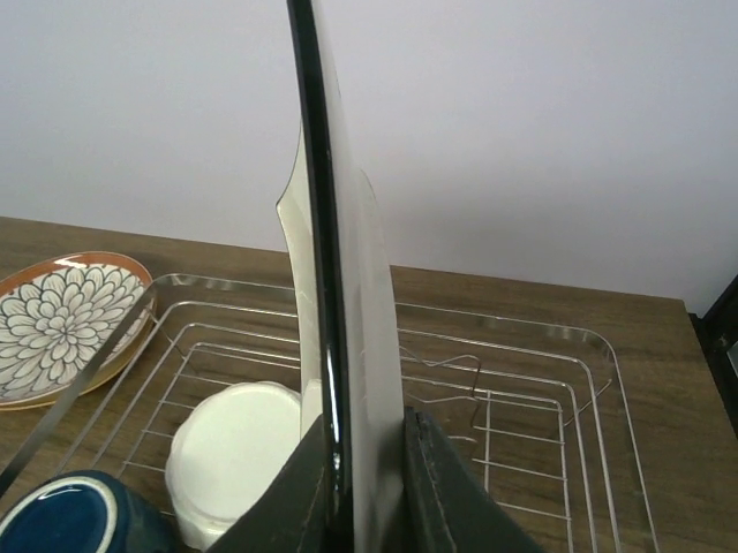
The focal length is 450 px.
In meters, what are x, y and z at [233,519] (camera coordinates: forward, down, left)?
(0.303, 0.165, 0.091)

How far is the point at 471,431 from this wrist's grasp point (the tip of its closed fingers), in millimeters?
355

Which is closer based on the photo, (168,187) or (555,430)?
(555,430)

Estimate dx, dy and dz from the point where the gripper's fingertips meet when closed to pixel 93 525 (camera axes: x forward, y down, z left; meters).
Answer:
(0.171, 0.115, 0.165)

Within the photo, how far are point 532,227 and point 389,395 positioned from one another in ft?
1.512

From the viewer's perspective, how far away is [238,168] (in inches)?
20.89

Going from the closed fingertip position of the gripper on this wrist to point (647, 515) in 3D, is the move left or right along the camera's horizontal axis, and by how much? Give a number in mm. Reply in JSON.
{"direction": "right", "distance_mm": 224}

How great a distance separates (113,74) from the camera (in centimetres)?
47.8

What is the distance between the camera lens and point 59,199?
25.07 inches

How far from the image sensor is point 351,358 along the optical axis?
0.232ft

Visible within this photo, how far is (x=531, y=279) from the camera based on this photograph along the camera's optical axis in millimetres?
555

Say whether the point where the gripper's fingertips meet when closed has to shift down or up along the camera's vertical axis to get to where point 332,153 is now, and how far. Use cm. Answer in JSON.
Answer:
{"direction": "up", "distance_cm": 5.3}

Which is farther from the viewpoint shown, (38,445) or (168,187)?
(168,187)

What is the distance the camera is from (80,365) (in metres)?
0.460

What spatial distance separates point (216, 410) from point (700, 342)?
1.720 feet

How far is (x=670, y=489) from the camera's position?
376 millimetres

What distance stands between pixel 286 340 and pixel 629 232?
390 millimetres

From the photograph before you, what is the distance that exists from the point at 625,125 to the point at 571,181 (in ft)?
0.229

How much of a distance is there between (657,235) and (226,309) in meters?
0.490

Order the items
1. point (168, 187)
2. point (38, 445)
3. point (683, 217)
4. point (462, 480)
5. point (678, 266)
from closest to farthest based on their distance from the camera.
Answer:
point (462, 480), point (38, 445), point (683, 217), point (678, 266), point (168, 187)

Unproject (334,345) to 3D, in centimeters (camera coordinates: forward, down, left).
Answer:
(6.9, 1.1, 0.5)

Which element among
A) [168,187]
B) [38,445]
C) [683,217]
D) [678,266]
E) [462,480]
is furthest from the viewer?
[168,187]

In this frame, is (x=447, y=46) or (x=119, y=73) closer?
(x=447, y=46)

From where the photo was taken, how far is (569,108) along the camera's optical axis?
1.329ft

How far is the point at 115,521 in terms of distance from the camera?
266 millimetres

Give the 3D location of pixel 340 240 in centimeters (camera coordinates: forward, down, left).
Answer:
(7.0, -0.6, 0.4)

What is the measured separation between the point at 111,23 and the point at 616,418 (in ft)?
2.041
